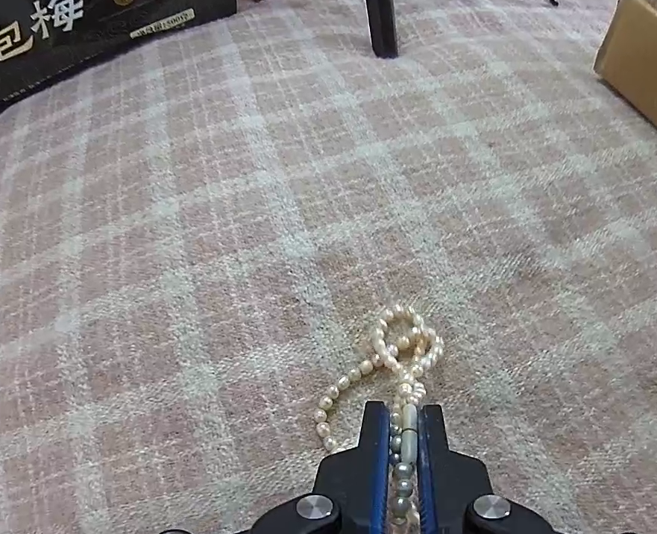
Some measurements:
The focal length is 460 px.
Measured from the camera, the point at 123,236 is 0.18 m away.
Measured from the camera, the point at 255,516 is 0.12 m away.
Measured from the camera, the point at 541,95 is 0.22 m away.
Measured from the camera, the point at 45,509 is 0.12 m away.
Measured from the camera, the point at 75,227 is 0.19 m away.
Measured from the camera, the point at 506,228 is 0.17 m away.
